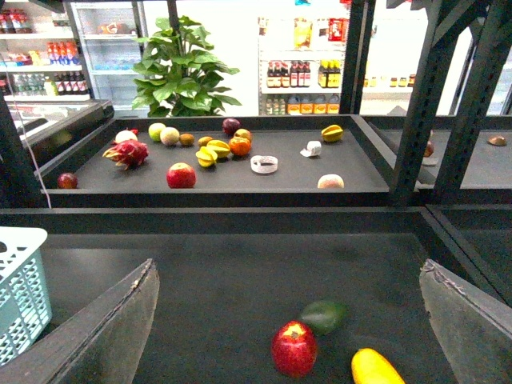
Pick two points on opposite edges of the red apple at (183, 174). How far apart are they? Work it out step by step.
Real size ≈ 9.2 cm
Endpoints: (166, 175), (195, 174)
Apparent size = √((195 − 166)² + (175 − 174)²) = 29 px
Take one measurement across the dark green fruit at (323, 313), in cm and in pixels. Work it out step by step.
Real size ≈ 6.1 cm
Endpoints: (311, 303), (337, 326)
Apparent size = √((337 − 311)² + (326 − 303)²) = 35 px
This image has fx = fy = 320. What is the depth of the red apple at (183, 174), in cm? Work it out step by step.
Distance = focal length × real size ÷ apparent size = 320 × 9.2 ÷ 29 = 101.5 cm
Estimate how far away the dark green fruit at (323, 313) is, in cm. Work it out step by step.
Distance = focal length × real size ÷ apparent size = 320 × 6.1 ÷ 35 = 55.8 cm
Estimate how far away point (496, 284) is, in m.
0.619
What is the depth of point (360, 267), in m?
0.742
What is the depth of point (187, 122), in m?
1.556
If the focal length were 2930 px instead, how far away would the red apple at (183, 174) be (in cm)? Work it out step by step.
Distance = focal length × real size ÷ apparent size = 2930 × 9.2 ÷ 29 = 929.5 cm
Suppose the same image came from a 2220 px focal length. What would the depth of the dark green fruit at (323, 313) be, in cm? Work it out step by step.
Distance = focal length × real size ÷ apparent size = 2220 × 6.1 ÷ 35 = 386.9 cm
